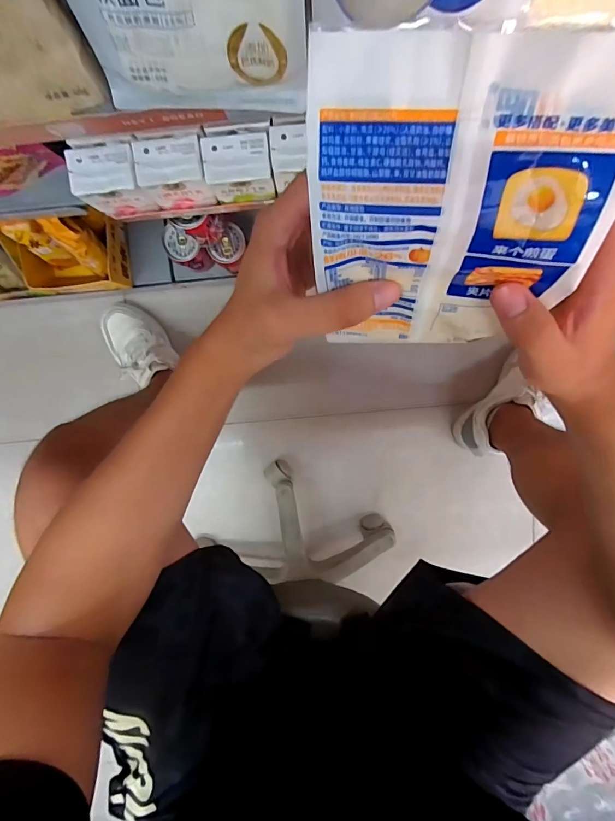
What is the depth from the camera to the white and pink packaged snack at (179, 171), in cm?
43.4
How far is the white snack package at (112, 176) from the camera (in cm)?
43.8
